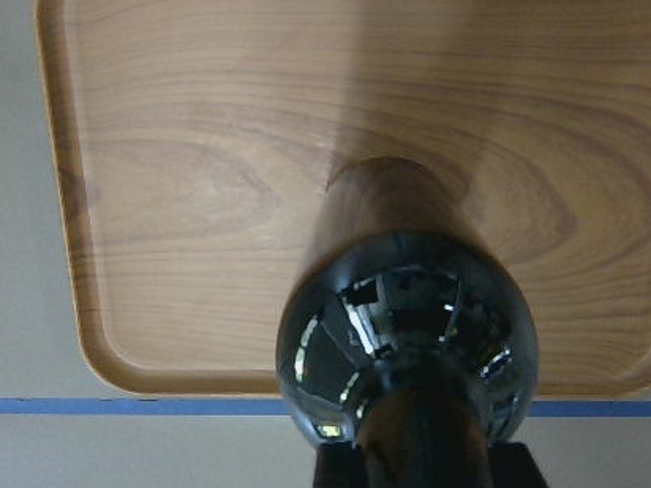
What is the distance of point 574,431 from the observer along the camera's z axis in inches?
15.99

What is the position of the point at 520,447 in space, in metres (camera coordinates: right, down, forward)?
(0.038, 0.040, 0.143)

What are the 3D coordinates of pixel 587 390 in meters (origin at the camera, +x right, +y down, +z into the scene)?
(0.139, 0.078, 0.388)

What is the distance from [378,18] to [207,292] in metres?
0.16

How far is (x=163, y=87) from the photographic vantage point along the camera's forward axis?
13.46 inches

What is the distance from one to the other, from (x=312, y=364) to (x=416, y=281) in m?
0.03

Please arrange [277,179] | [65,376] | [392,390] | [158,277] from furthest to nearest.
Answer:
1. [65,376]
2. [158,277]
3. [277,179]
4. [392,390]

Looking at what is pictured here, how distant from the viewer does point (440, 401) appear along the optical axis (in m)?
0.15

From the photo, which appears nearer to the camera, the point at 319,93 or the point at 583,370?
the point at 319,93

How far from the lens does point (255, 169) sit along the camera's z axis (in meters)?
0.35

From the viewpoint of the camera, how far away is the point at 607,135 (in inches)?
13.31

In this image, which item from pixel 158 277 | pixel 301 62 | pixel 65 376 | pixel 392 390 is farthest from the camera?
pixel 65 376

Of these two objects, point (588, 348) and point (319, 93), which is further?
point (588, 348)

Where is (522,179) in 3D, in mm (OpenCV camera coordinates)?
(94, -31, 349)

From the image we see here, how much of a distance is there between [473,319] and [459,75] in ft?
0.59

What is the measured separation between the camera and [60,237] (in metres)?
0.38

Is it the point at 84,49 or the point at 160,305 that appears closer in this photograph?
the point at 84,49

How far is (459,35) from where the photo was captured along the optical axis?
0.33 metres

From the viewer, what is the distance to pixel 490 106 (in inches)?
13.27

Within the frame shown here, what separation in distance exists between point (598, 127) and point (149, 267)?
22.9 cm

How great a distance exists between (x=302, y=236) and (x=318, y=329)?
0.18 meters

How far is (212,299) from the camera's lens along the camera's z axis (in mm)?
383

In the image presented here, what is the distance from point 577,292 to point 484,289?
8.06 inches
